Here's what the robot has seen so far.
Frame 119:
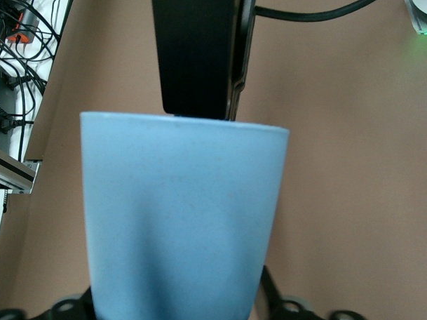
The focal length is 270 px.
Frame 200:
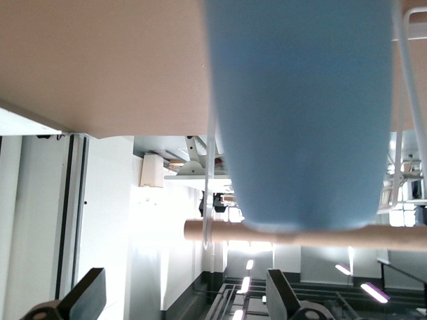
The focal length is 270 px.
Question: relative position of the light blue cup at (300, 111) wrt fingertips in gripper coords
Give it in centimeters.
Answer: right: 6.2 cm, up: 9.5 cm and back: 1.2 cm

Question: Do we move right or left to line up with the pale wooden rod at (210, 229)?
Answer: right

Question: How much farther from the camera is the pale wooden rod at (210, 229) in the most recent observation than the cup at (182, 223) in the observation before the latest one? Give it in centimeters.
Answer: 6.8 cm

